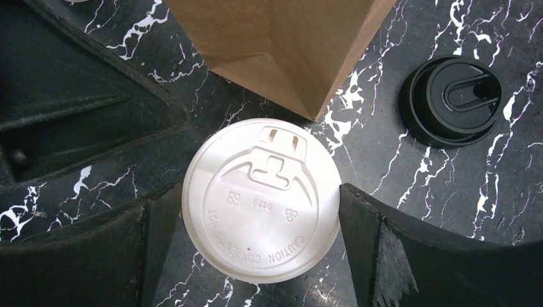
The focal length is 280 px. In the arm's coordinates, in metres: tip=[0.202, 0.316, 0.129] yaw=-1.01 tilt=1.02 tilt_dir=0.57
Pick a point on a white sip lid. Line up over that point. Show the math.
White sip lid: at (262, 180)
Spot straight below the gripper: (257, 189)
Error right in the image: about 0.004 m
Error up in the image: about 0.004 m
Image right, in the arm's axes = (cos(yaw), sin(yaw)) = (cos(-1.01), sin(-1.01)) = (0.532, -0.847)
Image up, in the arm's axes = (-sin(yaw), cos(yaw)) = (0.847, 0.532)
Move = error right * image right + error up * image up = 0.004 * (0.532, -0.847) + 0.004 * (0.847, 0.532) = (0.006, -0.001) m
New position = tip + move = (0.202, 0.316) + (0.006, -0.001) = (0.208, 0.315) m
Length of the move = sqrt(0.006^2 + (-0.001)^2) = 0.006 m
Lined up already (within 0.02 m)? 0.006 < 0.02, so yes
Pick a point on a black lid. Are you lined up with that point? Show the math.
Black lid: at (451, 105)
Spot straight below the gripper: (257, 189)
Error right in the image: about 0.169 m
Error up in the image: about 0.074 m
Image right, in the arm's axes = (cos(yaw), sin(yaw)) = (cos(-1.01), sin(-1.01)) = (0.532, -0.847)
Image up, in the arm's axes = (-sin(yaw), cos(yaw)) = (0.847, 0.532)
Move = error right * image right + error up * image up = 0.169 * (0.532, -0.847) + 0.074 * (0.847, 0.532) = (0.153, -0.104) m
New position = tip + move = (0.202, 0.316) + (0.153, -0.104) = (0.355, 0.212) m
Length of the move = sqrt(0.153^2 + (-0.104)^2) = 0.185 m
Lined up (within 0.02 m)? 0.185 >= 0.02, so no
